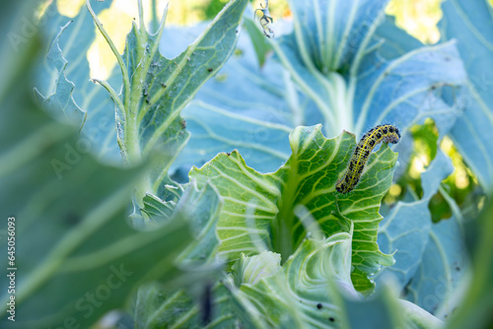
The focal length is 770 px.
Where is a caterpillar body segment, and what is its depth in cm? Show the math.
Position in the image: (365, 154)
Opposite edges: (337, 191), (389, 124)
Span in pixels = √((389 - 337)² + (191 - 124)²) = 85 px
True span ≈ 3.4 cm
Distance from the camera = focal length · true span / span in pixels = 770 · 3.4 / 85 = 30.8 cm
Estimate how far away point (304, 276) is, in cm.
26.7
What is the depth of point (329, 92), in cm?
44.5
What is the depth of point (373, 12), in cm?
43.9
